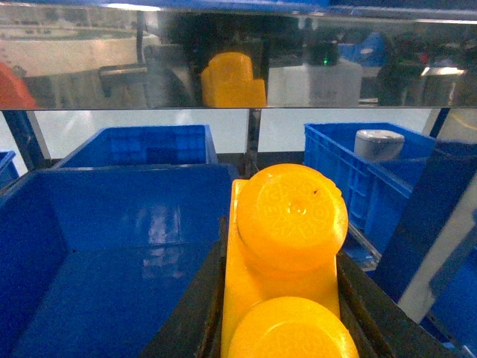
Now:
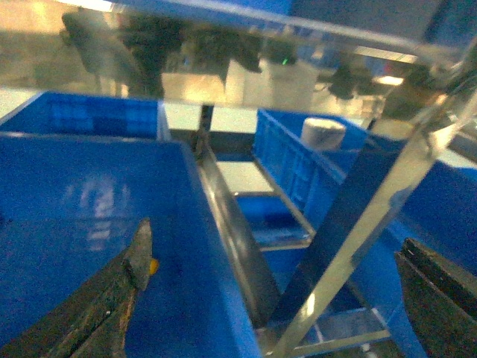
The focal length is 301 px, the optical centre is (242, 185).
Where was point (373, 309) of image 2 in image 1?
[464, 347]
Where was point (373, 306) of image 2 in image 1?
[463, 343]
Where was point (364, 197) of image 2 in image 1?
[442, 208]
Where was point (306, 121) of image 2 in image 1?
[358, 133]
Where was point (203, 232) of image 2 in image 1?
hidden
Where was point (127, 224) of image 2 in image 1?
[180, 250]
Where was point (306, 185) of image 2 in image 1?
[365, 200]
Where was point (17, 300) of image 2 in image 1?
[78, 328]
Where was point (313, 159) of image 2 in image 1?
[370, 172]
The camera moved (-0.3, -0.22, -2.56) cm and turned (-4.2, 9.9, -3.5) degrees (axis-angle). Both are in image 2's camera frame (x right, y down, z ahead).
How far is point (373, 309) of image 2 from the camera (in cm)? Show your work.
In image 1: (464, 347)
Lens distortion: small
With the camera's turn undone = (464, 347) rotated by (4.2, -9.9, 3.5) degrees = (378, 316)
Parallax in y = 316 − 309 = 7 px, too small to triangulate
Depth by eye ≈ 52.0 cm
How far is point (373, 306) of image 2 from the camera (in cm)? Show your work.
In image 1: (463, 343)
Lens distortion: small
With the camera's turn undone = (463, 343) rotated by (4.2, -9.9, 3.5) degrees = (378, 312)
Parallax in y = 312 − 306 = 6 px, too small to triangulate
Depth by eye ≈ 52.0 cm
